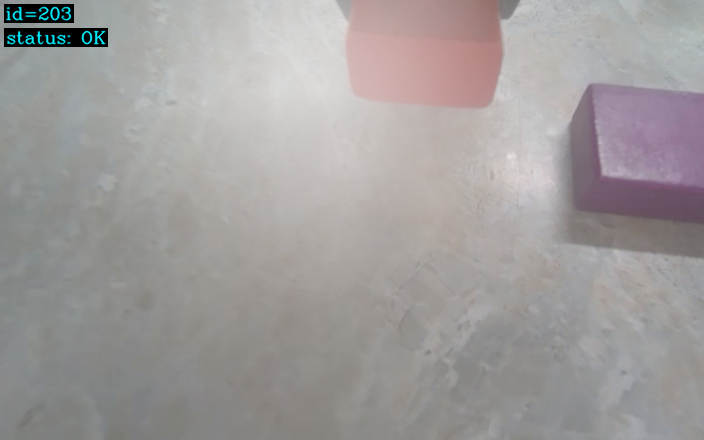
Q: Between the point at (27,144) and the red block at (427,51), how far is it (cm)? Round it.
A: 12cm
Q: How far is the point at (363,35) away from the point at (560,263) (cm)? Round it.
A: 7cm
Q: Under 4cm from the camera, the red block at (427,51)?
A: no
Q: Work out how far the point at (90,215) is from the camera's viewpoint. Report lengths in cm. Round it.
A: 12cm
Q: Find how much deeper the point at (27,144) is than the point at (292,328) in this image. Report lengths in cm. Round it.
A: 4cm
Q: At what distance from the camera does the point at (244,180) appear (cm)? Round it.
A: 11cm
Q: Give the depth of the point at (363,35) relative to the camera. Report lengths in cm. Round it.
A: 8cm
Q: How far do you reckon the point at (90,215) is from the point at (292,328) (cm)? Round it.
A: 6cm
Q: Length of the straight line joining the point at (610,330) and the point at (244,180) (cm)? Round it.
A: 10cm
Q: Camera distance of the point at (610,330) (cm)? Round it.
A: 8cm
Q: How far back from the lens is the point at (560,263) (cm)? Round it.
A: 9cm
